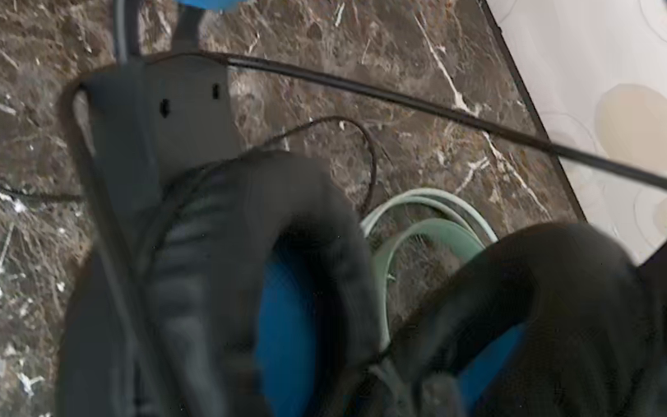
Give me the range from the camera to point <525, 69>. Its depth is about 652mm.
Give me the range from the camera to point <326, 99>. Its depth is about 508mm.
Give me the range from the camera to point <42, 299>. Its depth is about 406mm.
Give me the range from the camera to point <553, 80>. Its depth is about 631mm.
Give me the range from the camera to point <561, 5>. Its depth is about 573mm.
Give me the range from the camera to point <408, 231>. Its depth is about 491mm.
